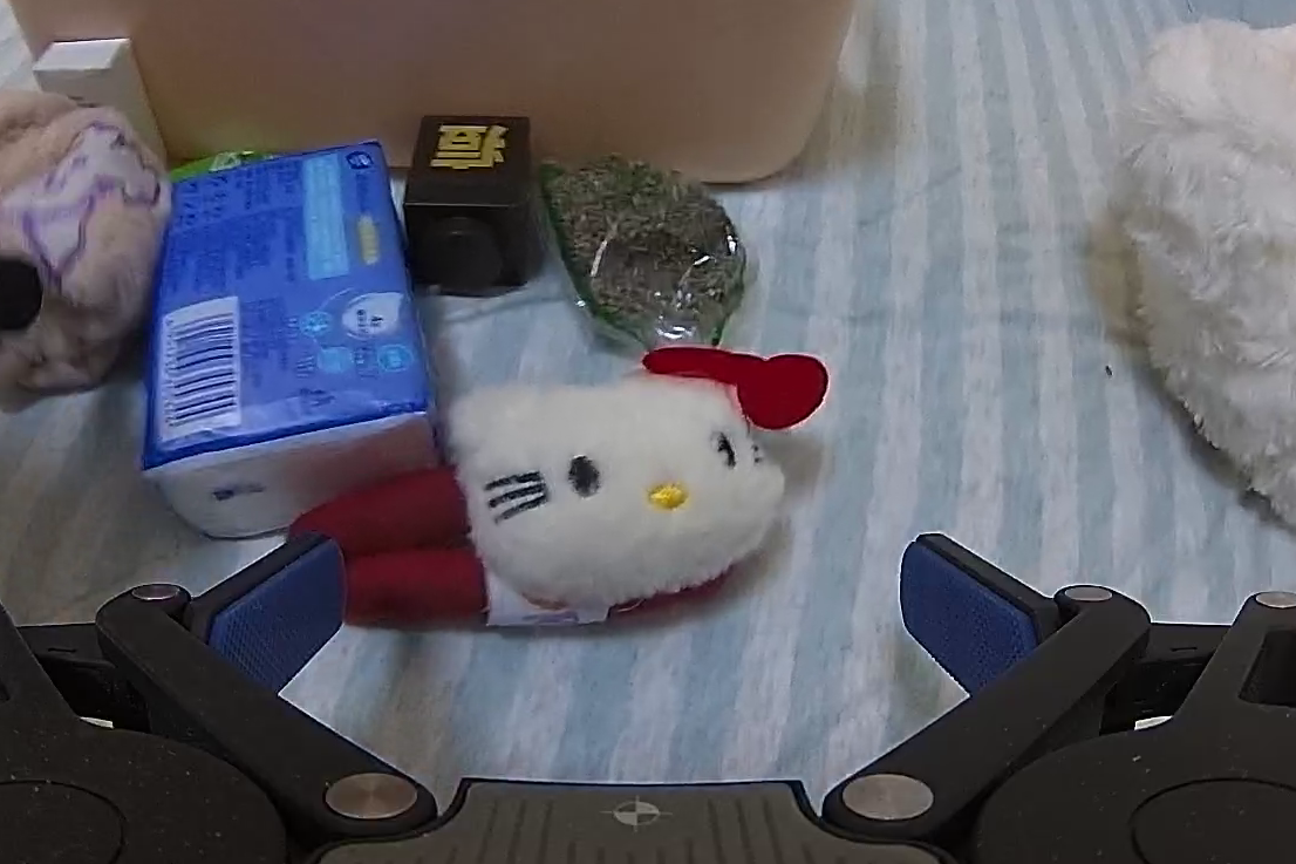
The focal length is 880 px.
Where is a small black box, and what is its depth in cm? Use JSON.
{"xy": [470, 203], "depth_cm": 22.7}
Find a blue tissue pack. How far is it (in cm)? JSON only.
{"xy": [287, 327], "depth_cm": 18.9}
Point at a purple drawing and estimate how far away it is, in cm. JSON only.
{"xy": [42, 233], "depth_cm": 17.6}
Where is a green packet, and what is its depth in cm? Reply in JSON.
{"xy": [653, 244], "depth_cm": 23.2}
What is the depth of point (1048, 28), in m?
0.375
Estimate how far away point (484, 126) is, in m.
0.246
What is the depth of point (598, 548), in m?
0.164
